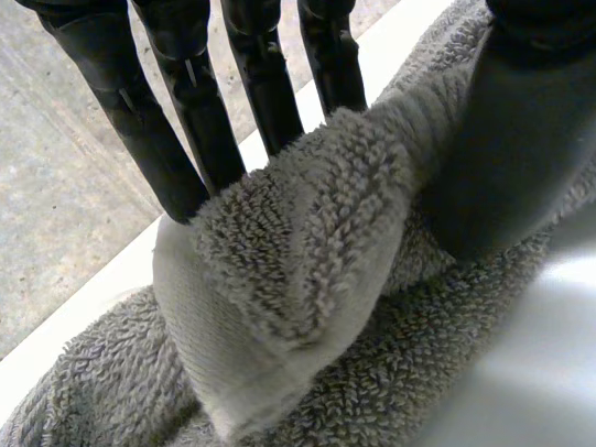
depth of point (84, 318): 16.4 inches
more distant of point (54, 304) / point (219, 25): Point (219, 25)
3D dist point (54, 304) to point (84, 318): 4.3 inches
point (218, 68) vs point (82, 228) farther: Point (218, 68)
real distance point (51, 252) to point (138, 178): 5.2 inches
